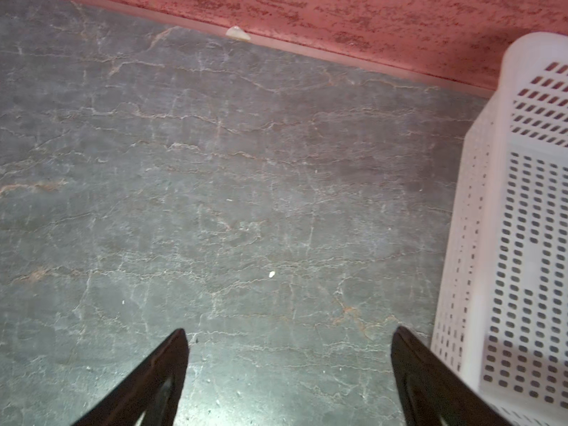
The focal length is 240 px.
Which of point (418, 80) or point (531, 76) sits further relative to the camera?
point (418, 80)

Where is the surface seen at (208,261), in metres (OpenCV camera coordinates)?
(-0.088, 0.053, 0.283)

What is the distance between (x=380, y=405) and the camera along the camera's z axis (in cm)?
25.7

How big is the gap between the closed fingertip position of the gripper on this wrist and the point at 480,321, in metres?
0.16

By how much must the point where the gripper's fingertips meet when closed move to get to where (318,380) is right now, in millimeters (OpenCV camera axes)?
(37, 121, 166)

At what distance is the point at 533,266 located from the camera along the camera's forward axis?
271 millimetres

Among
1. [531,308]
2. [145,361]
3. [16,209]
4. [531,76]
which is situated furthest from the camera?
[16,209]

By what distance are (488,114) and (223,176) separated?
0.29 meters

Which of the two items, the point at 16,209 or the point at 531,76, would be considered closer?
the point at 531,76

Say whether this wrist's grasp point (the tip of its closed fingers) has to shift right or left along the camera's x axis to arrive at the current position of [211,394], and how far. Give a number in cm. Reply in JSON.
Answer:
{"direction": "left", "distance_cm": 7.7}

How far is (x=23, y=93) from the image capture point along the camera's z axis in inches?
12.62

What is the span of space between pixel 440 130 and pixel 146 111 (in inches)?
15.32

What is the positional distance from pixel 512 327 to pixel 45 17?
0.71 m

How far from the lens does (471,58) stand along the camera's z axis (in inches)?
11.79

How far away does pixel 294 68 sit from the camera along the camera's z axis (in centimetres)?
32.5

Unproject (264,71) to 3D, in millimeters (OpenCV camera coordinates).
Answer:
(-27, -183, 325)

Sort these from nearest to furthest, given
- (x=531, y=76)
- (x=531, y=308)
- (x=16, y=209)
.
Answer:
(x=531, y=76) → (x=531, y=308) → (x=16, y=209)

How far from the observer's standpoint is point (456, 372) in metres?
0.19

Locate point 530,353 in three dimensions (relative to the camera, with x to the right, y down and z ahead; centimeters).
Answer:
(26.6, 14.1, 25.6)

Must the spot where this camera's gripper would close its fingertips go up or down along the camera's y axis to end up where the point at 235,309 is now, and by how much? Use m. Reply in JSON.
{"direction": "down", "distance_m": 0.053}

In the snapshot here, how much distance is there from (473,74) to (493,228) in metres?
0.26

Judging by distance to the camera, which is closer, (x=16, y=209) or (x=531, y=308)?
(x=531, y=308)

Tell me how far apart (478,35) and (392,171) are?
17.3 cm

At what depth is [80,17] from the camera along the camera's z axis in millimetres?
341

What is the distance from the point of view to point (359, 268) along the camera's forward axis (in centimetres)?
28.0

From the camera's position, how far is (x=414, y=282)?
0.28m

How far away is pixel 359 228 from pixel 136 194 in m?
0.28
